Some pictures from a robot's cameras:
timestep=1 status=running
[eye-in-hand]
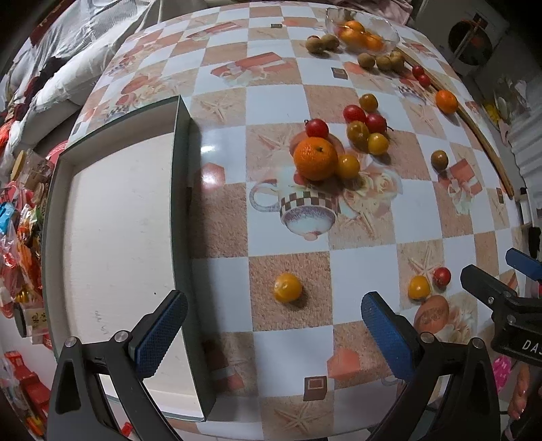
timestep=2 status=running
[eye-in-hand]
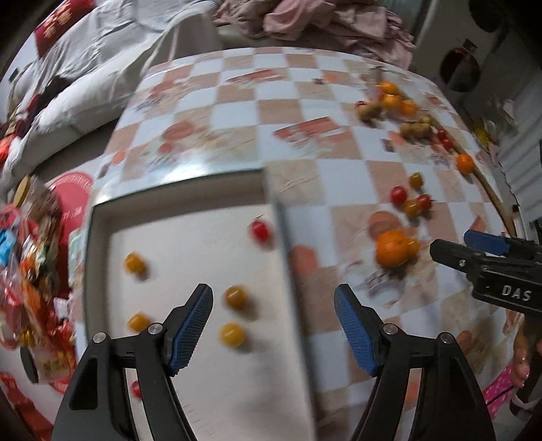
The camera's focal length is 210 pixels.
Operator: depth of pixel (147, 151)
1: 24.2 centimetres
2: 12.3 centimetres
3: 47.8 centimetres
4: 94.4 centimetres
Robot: 1: 24.2 centimetres
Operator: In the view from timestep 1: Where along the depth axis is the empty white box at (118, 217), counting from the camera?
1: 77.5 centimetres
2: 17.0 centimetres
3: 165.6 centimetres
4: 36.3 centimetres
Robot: 2: 17.0 centimetres
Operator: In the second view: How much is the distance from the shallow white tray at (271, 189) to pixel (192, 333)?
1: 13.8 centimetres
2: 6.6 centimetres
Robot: 1: 13.8 centimetres
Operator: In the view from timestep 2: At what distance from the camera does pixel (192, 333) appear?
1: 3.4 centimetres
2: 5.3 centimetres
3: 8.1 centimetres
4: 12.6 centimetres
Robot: 3: 8.1 centimetres
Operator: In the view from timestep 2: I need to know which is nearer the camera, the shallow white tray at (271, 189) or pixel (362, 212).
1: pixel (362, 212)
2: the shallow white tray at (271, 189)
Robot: 2: the shallow white tray at (271, 189)
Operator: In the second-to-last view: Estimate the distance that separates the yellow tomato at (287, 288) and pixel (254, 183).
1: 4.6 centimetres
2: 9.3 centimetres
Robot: 2: 9.3 centimetres
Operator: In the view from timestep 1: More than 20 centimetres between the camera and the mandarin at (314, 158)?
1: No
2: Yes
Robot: 1: No
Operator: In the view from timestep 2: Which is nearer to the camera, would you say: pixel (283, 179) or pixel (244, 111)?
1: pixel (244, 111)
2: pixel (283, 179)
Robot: 2: pixel (283, 179)
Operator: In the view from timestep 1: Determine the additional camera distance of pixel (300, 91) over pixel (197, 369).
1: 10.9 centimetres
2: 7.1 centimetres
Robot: 2: 7.1 centimetres
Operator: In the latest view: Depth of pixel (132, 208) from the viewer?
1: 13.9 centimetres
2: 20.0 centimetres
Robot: 2: 20.0 centimetres
